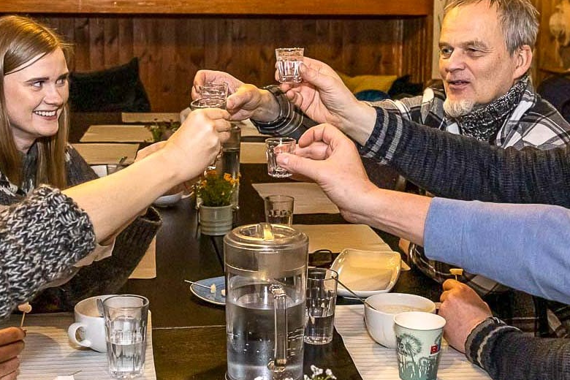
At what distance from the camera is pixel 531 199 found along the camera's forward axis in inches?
88.6

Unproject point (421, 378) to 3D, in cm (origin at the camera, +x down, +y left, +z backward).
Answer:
(31, -23, -155)

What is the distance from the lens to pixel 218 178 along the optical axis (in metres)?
2.64

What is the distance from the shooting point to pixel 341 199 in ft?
5.31

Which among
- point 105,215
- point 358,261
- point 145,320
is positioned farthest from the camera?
point 358,261

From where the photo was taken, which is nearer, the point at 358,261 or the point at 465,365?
the point at 465,365

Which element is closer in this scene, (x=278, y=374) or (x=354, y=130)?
(x=278, y=374)

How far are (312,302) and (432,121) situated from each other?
1.57 m

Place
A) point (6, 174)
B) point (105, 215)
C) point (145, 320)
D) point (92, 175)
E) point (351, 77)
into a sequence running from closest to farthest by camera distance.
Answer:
point (105, 215), point (145, 320), point (6, 174), point (92, 175), point (351, 77)

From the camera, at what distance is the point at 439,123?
3.14 meters

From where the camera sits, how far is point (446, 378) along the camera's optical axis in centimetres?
159

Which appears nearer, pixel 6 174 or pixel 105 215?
pixel 105 215

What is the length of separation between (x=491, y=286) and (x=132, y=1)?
518cm

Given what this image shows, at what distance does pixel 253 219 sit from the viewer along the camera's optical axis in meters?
2.76

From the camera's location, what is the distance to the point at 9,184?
252 centimetres

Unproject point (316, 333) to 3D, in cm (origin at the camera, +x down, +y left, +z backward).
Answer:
(26, -6, -173)

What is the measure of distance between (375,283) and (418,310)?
0.89 feet

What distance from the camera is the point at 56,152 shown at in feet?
8.96

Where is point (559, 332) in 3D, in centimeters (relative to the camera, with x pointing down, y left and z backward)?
(34, -65, -223)

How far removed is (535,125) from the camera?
2.74 meters

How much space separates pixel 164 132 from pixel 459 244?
2.34 m

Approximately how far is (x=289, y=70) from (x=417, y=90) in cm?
462

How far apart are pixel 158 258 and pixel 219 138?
0.85 m
